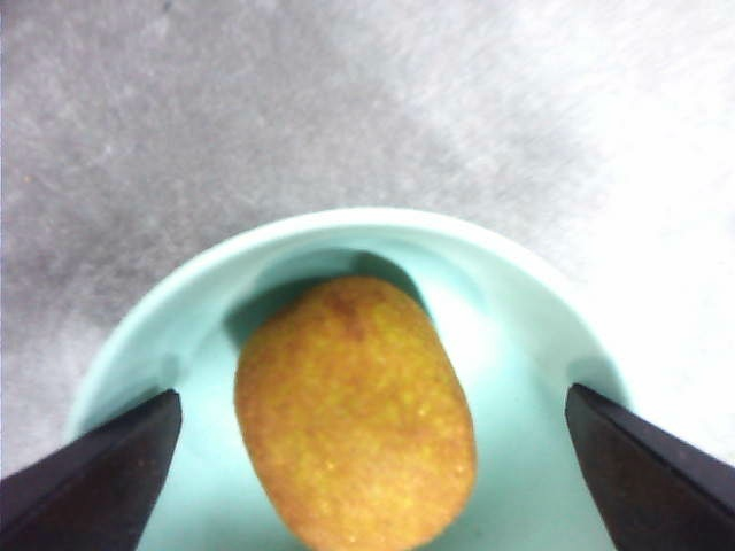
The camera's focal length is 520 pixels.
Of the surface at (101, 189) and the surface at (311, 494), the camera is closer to the surface at (311, 494).
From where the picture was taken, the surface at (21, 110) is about 0.14 meters away.
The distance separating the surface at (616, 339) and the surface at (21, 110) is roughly 0.19 meters.
